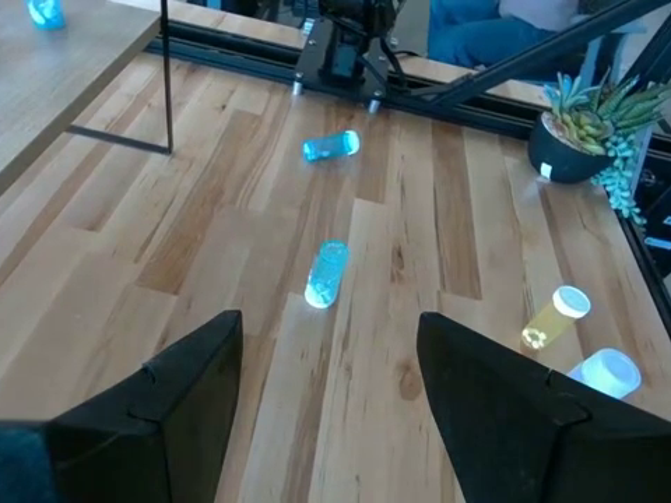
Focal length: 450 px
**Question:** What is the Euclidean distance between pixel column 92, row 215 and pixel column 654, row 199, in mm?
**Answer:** 725 millimeters

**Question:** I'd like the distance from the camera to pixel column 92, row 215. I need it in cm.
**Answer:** 39.7 centimeters

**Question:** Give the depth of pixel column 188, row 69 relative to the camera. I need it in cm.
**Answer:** 59.7 centimeters

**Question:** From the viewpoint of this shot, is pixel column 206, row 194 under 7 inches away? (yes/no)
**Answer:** No

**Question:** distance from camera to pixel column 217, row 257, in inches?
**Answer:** 15.6 inches

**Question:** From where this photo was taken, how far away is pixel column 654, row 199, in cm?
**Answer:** 67.2 centimeters

